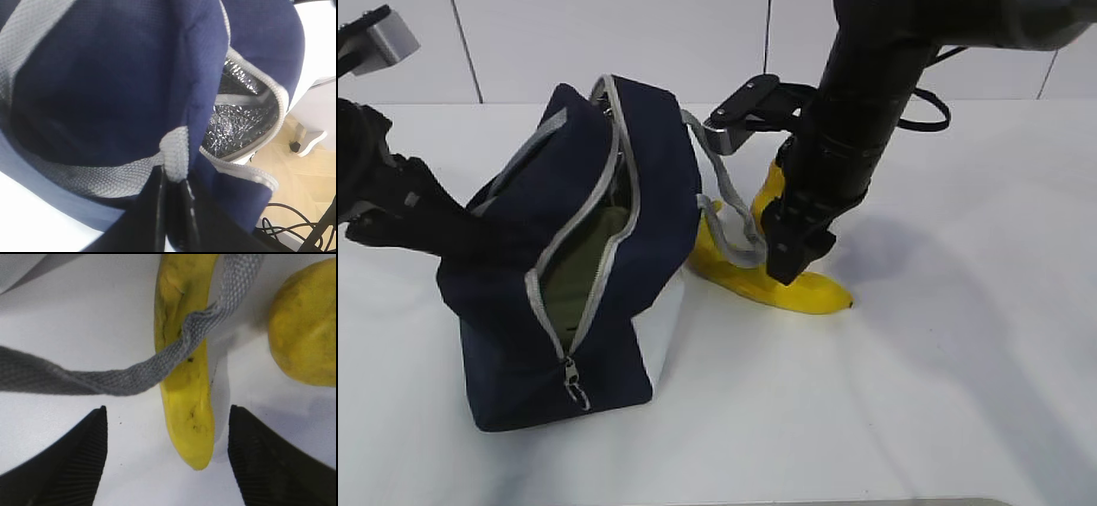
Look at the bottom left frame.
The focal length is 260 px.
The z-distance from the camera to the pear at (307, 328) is 5.5 in.
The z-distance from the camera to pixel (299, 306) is 5.7 in.
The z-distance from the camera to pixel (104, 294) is 7.6 in.
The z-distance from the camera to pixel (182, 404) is 6.4 in.
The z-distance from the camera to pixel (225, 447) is 8.3 in.
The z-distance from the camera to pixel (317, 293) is 5.4 in.
